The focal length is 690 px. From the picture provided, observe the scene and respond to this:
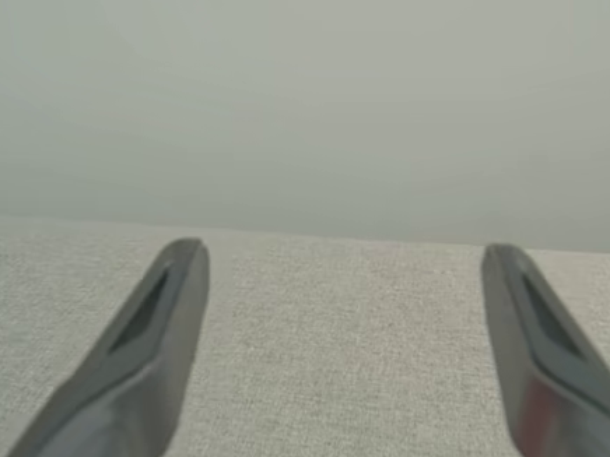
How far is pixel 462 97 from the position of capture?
2.105 ft

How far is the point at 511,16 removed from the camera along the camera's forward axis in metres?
0.597

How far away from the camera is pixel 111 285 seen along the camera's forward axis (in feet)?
1.386

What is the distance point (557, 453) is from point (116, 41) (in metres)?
0.688

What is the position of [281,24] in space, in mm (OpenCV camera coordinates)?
(-22, -194, 646)

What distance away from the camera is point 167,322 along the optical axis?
0.092 meters

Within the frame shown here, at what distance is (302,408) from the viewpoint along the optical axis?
319mm

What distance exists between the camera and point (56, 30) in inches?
27.62

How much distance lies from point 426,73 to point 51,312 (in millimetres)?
403

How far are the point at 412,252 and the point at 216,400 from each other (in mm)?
191

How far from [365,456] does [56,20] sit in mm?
580

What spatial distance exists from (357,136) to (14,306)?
38.3 centimetres

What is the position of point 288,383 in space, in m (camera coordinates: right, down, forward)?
(-0.008, 0.075, 0.334)

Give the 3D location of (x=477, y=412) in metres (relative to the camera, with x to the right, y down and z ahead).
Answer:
(0.078, 0.084, 0.313)

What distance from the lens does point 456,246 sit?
488mm

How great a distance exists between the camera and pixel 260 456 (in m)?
0.296

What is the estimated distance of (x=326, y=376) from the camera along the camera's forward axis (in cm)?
33.9
